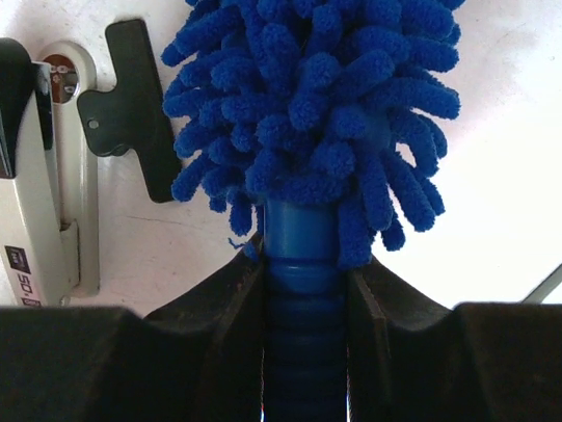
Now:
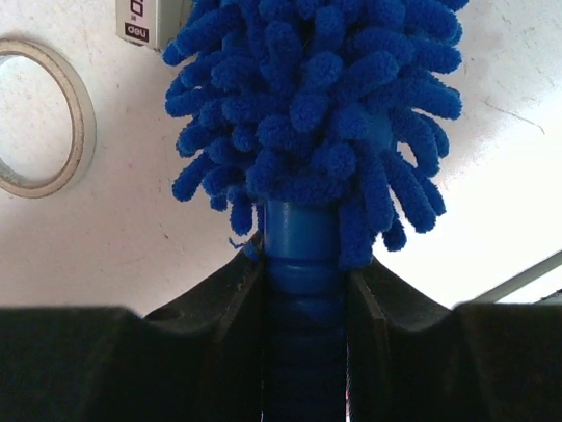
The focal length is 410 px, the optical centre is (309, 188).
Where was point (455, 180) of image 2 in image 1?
hidden
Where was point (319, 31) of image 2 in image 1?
moved
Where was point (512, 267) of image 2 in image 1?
hidden
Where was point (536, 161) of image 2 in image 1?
hidden
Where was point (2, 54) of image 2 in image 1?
out of view
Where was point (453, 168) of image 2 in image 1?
hidden
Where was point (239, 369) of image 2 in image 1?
on the gripper
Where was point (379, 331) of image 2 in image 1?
on the gripper
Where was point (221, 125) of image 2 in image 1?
on the gripper
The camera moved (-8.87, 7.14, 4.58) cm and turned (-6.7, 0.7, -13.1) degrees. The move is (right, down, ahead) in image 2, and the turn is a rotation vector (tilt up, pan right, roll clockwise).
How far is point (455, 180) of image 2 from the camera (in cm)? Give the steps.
Match in image 1: hidden, so can't triangulate
Depth ≈ 19.6 cm
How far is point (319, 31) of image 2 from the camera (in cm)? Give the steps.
Match in image 1: it moved, so can't triangulate
Depth ≈ 9.7 cm
